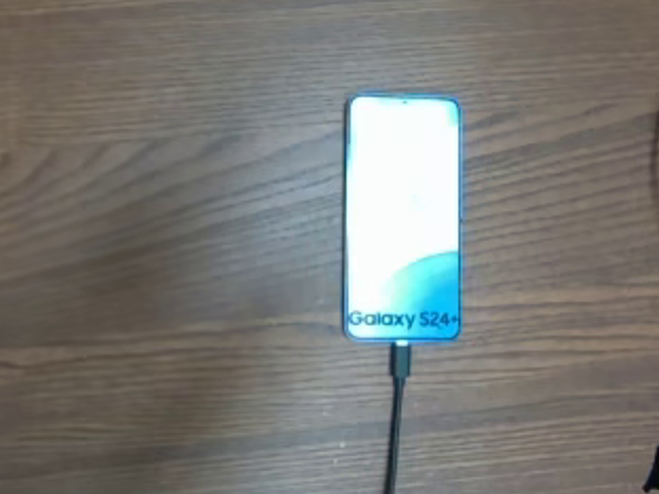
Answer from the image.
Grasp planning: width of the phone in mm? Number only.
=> 76
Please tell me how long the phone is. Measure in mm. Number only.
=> 158
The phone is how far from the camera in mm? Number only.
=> 449
